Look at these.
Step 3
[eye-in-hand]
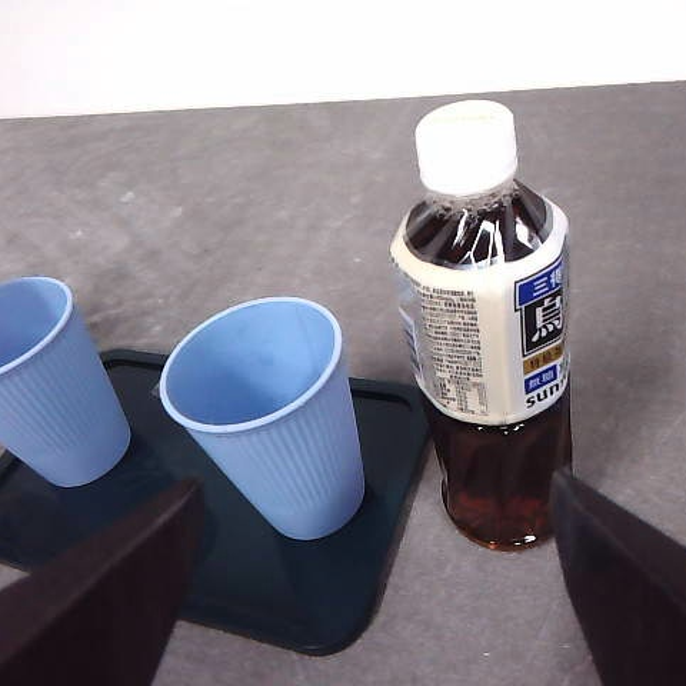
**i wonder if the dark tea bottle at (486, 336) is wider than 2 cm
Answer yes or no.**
yes

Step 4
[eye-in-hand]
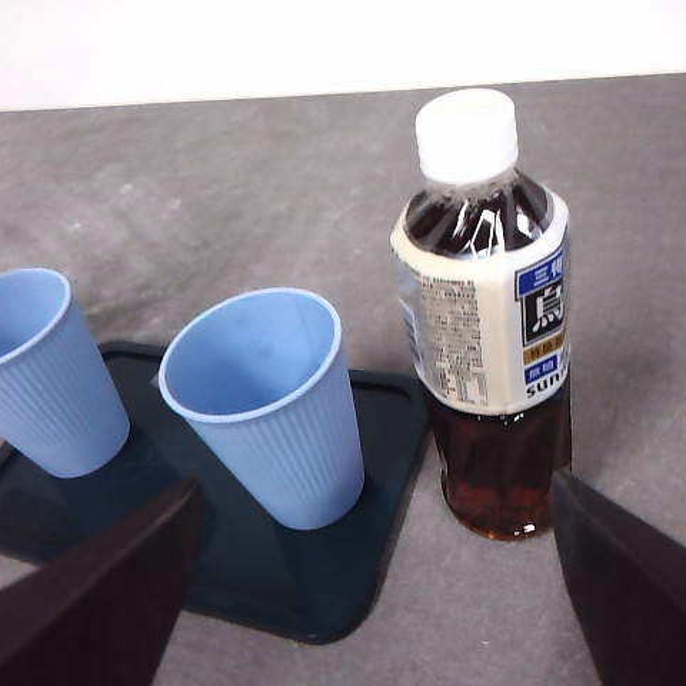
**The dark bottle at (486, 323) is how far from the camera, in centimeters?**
The dark bottle at (486, 323) sits about 21.3 cm away.

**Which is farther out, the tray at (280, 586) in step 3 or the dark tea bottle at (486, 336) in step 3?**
I think the tray.

